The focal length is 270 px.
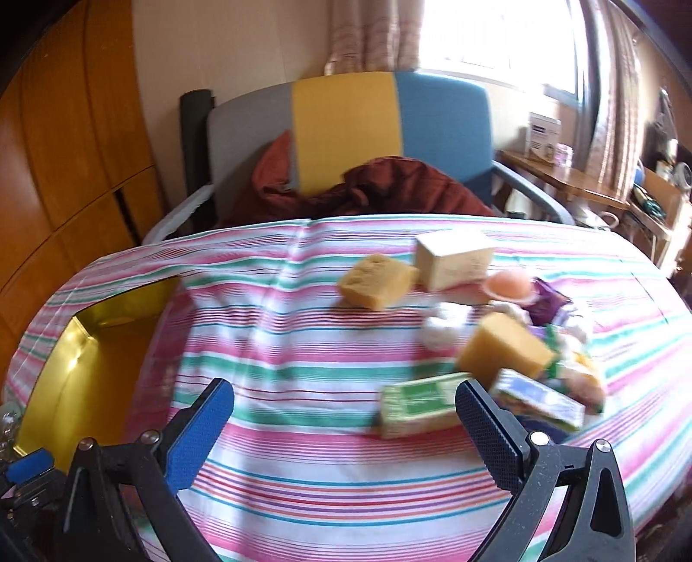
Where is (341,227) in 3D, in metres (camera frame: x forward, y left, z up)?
(0.435, 0.004, 0.125)

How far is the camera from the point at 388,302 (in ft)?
0.911

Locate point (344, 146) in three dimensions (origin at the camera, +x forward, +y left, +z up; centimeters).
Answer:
(83.1, -0.1, 55.4)

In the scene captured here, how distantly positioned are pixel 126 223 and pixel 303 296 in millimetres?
1227

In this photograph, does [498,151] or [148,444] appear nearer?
[148,444]

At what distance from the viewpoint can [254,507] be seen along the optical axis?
141mm

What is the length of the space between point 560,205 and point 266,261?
0.791m

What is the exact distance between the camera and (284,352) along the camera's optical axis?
0.251 m

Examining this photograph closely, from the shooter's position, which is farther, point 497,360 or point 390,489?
point 497,360

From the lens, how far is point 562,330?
0.612 ft

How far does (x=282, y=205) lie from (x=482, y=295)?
0.566 metres

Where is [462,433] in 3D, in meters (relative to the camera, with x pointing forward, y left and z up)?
(0.172, -0.092, -0.102)

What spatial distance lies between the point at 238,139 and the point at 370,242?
0.828 meters

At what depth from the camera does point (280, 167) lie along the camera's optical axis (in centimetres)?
79.5

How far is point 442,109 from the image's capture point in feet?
2.405

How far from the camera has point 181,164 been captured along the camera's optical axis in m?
1.077

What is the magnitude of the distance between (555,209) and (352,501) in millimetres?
802

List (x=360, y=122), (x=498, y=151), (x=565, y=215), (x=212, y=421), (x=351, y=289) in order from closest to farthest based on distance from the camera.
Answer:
(x=212, y=421) → (x=351, y=289) → (x=565, y=215) → (x=360, y=122) → (x=498, y=151)

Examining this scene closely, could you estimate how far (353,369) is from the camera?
0.229 meters

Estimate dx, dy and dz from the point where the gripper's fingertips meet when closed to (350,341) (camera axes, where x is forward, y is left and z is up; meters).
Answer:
(0.124, -0.005, -0.002)

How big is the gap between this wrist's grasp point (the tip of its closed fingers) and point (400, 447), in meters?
0.091

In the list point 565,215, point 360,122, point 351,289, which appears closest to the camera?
point 351,289

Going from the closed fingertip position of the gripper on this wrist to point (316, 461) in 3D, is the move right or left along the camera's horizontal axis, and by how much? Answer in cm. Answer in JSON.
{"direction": "left", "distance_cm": 2.1}

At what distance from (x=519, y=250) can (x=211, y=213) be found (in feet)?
3.638

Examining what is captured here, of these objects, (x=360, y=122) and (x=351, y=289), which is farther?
(x=360, y=122)

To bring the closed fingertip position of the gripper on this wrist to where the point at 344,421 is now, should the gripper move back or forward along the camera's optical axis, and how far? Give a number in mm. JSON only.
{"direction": "forward", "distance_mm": 62}

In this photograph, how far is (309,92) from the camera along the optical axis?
2.432 ft
